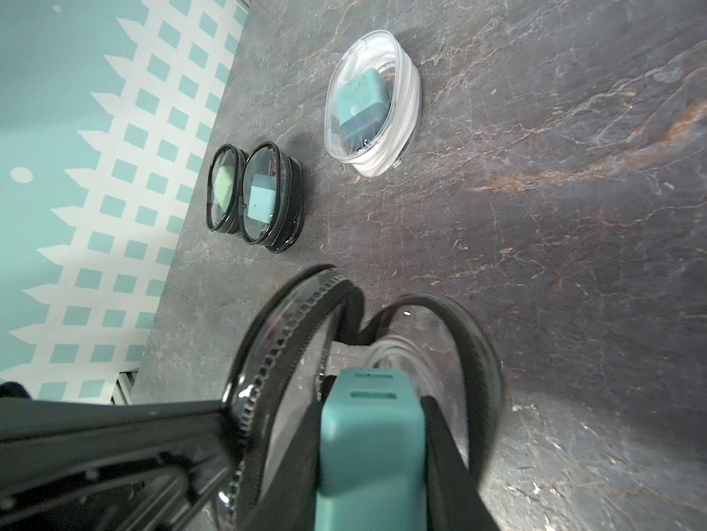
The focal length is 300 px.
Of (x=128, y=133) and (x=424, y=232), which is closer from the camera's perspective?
(x=424, y=232)

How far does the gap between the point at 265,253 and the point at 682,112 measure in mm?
332

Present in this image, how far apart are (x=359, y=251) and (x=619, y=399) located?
0.583 feet

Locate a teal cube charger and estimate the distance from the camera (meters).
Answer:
(370,436), 0.076 meters

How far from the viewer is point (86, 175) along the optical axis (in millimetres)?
495

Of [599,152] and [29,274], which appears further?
[29,274]

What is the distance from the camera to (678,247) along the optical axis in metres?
0.13

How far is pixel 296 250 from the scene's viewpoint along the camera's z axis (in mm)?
304

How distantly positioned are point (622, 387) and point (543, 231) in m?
0.08

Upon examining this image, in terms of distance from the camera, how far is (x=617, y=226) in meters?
0.14

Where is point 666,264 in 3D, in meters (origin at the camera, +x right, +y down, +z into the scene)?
(0.140, 0.000, 0.127)

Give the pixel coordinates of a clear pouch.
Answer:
(370, 103)

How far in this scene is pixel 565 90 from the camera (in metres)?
0.17

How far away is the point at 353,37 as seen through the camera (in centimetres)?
31.1

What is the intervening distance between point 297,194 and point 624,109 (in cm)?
24.7

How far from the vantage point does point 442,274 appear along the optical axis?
196 millimetres

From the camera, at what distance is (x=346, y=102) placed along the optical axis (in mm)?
244

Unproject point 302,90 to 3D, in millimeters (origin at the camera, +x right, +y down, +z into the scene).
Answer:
(-61, -197, 357)
